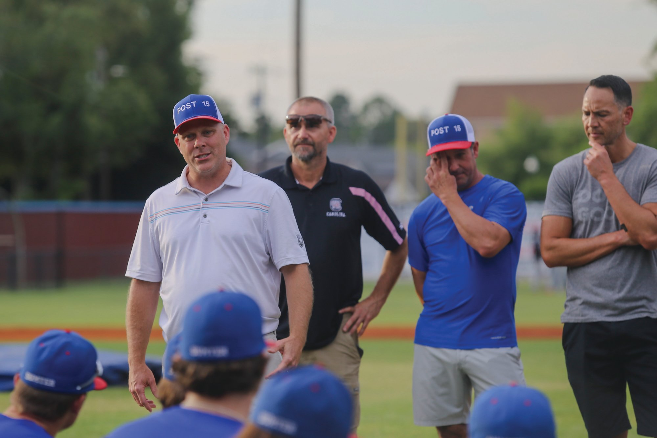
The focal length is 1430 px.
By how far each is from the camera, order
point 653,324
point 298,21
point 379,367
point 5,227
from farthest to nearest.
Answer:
point 5,227
point 298,21
point 379,367
point 653,324

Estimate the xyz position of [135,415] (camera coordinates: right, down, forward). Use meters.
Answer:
(-1.94, 1.97, 14.31)

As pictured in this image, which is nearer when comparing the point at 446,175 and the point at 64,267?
the point at 446,175

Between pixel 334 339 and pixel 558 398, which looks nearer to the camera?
pixel 334 339

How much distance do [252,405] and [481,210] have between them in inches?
185

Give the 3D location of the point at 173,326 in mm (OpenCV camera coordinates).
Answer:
(-879, 608, 8094)

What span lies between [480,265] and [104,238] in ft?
175

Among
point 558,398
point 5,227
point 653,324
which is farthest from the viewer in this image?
point 5,227

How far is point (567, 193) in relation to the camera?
8609mm

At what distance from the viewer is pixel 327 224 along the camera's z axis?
996 centimetres

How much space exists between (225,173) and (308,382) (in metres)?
4.92

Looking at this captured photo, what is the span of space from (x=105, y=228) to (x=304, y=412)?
5841cm

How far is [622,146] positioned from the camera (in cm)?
829

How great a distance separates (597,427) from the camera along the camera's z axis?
8.17 meters

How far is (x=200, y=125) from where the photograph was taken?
8305 millimetres

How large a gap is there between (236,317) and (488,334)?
4283mm

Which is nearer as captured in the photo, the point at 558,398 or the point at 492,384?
the point at 492,384

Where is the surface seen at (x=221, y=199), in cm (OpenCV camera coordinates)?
(-62, -11, 820)

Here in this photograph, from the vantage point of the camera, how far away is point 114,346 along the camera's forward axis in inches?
926

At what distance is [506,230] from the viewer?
862 cm

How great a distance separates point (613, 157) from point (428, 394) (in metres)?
1.85

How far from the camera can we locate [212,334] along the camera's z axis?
4.41 metres

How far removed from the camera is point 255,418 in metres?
3.60
